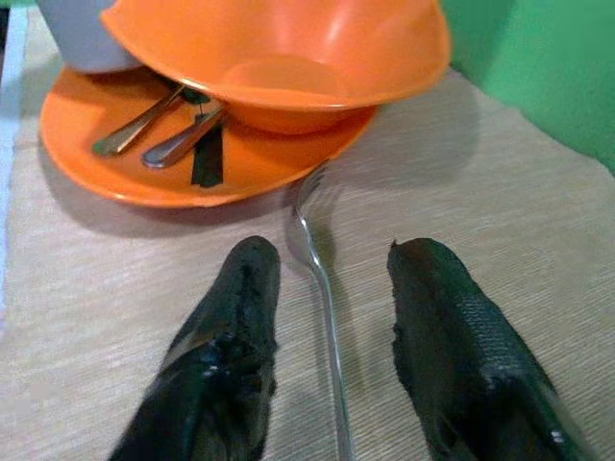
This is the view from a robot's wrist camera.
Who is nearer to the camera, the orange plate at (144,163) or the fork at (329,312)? fork
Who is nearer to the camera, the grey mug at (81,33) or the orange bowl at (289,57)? grey mug
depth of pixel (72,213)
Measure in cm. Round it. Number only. 20
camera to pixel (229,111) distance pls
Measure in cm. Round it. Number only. 24
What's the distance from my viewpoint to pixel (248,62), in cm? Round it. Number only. 26
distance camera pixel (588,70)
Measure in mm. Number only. 200
